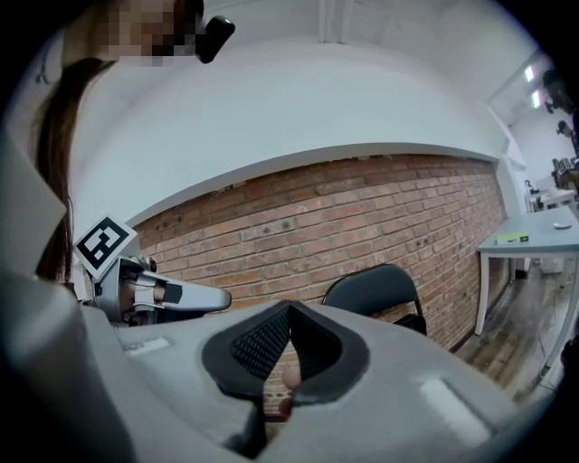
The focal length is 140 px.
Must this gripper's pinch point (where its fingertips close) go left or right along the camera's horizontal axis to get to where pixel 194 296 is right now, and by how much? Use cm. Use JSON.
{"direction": "left", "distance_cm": 9.3}

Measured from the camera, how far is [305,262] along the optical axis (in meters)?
0.54

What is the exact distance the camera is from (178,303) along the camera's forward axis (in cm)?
10.4

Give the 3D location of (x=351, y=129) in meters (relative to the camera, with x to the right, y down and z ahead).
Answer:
(0.239, -0.407, 0.451)

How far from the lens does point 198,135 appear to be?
0.46 metres

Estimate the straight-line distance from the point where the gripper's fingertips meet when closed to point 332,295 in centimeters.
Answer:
44.2

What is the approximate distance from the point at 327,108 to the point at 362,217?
0.51 metres

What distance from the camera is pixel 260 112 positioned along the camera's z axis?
18.21 inches

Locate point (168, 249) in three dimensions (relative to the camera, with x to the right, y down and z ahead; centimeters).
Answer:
(-65.0, 9.6, 57.6)

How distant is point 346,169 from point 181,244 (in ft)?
2.89

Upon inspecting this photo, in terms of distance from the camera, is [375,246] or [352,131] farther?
[375,246]

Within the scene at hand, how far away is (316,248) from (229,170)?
17.74 inches

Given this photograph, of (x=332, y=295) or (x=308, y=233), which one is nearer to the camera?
(x=332, y=295)

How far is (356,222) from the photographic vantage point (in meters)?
0.56

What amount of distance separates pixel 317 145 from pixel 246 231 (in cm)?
44.4

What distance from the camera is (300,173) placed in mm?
587

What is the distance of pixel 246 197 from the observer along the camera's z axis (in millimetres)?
585

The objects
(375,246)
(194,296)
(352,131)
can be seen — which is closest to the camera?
(194,296)

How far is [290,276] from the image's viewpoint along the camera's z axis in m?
0.54

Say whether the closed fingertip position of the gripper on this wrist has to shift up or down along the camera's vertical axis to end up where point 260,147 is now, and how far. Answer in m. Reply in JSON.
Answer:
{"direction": "up", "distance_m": 0.361}

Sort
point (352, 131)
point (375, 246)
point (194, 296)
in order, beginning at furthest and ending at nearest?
point (375, 246) → point (352, 131) → point (194, 296)

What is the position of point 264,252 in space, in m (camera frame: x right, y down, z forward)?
(-0.113, 0.090, 0.556)

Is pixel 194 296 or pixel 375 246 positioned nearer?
pixel 194 296

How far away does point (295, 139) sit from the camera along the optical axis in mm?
453

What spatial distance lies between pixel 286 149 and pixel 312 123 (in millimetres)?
167

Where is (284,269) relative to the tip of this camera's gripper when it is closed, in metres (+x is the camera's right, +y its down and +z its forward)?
(-0.023, 0.102, 0.438)

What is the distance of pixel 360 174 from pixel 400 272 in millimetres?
472
